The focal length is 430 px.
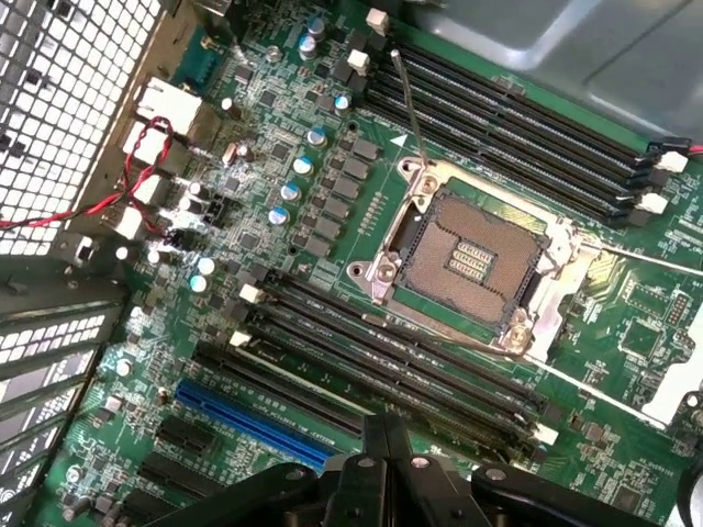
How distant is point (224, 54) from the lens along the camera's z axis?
20.9cm

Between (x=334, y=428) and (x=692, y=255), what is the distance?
0.632ft

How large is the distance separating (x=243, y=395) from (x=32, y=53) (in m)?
0.158

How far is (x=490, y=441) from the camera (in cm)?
20.5

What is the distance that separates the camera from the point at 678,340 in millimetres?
209

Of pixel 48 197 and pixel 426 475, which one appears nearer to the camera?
pixel 426 475

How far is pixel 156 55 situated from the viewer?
0.180 m

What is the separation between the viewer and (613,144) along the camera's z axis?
0.204 m

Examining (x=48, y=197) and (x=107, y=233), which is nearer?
(x=48, y=197)

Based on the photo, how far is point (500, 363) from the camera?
210 millimetres

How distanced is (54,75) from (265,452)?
0.179 m

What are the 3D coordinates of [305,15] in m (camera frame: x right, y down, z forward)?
(-0.022, -0.123, 0.209)

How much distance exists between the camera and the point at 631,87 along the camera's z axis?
18.2 centimetres

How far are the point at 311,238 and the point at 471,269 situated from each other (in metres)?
0.079

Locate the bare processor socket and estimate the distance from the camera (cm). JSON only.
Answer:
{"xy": [473, 258], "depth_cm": 20.9}

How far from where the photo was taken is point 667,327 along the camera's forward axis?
20.9cm

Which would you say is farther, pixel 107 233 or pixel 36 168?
pixel 107 233

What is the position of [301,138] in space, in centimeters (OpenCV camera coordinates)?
(-2.4, -6.3, 21.0)
